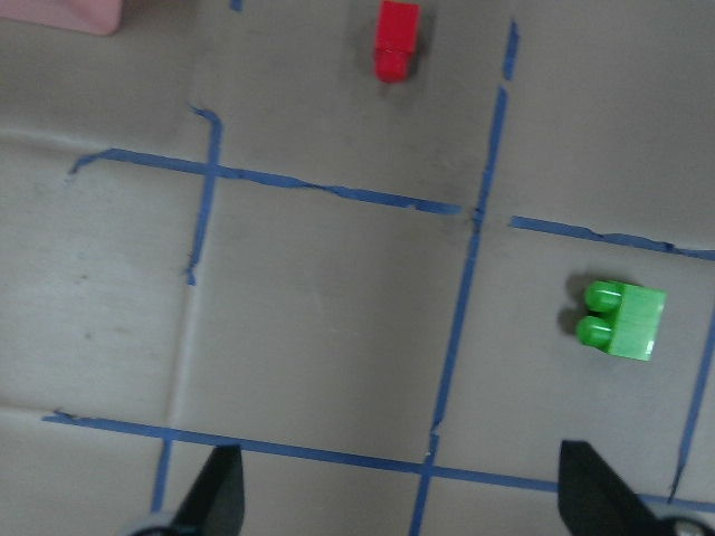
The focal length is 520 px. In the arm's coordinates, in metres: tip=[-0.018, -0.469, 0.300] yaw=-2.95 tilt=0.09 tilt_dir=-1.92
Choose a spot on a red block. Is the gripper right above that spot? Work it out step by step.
Red block: at (396, 41)
Where the gripper would land: (358, 321)
Offset right in the image ~ 0.033 m
Offset up in the image ~ 0.229 m
Image right, in the arm's axes = (cos(yaw), sin(yaw)) = (cos(-2.95), sin(-2.95)) = (-0.982, -0.190)
Image up, in the arm's axes = (-sin(yaw), cos(yaw)) = (0.190, -0.982)
Move = offset right * image right + offset up * image up = 0.033 * (-0.982, -0.190) + 0.229 * (0.190, -0.982) = (0.011, -0.231) m
New position = tip + move = (-0.018, -0.469) + (0.011, -0.231) = (-0.007, -0.700) m
Length of the move = sqrt(0.011**2 + (-0.231)**2) = 0.231 m
Lined up (within 0.02 m)? 0.231 >= 0.02, so no
